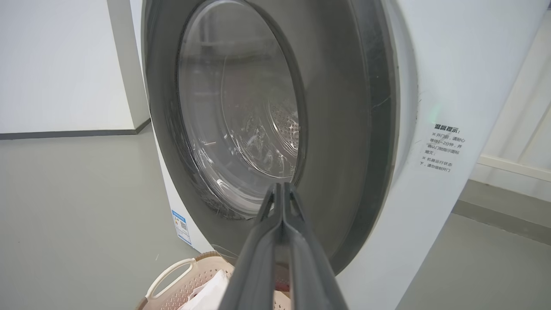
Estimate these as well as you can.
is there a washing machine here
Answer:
Yes
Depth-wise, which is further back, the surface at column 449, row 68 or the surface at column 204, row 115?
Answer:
The surface at column 204, row 115
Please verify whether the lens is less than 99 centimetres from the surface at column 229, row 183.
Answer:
Yes
